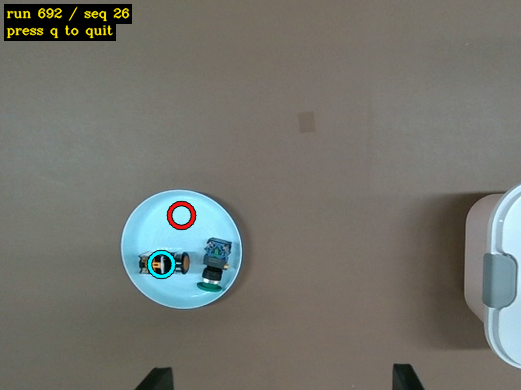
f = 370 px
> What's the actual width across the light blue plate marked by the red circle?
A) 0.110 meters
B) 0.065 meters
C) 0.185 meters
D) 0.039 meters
C
